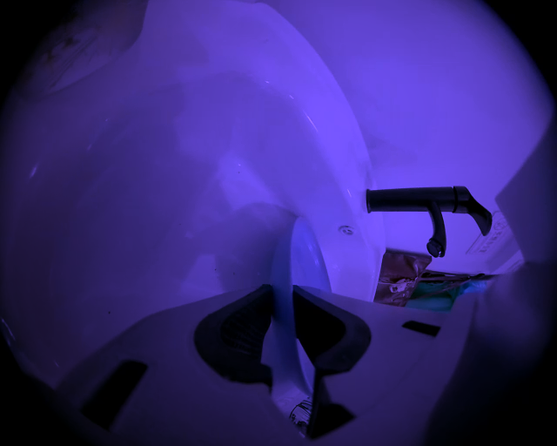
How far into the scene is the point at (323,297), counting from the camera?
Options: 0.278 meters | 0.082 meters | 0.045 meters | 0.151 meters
0.082 meters
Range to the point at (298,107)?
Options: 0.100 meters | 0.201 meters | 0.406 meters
0.100 meters
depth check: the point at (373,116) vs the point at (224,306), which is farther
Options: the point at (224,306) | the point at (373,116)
the point at (373,116)
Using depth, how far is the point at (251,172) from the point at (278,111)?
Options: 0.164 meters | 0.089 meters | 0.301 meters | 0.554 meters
0.089 meters
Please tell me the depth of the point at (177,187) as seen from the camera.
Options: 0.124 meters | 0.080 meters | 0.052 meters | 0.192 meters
0.124 meters
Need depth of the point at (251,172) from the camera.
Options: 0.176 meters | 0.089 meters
0.176 meters
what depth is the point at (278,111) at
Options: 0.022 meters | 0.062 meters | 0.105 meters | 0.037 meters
0.105 meters
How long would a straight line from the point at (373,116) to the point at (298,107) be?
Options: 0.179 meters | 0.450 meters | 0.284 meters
0.179 meters
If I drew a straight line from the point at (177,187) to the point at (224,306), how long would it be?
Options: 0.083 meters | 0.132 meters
0.132 meters
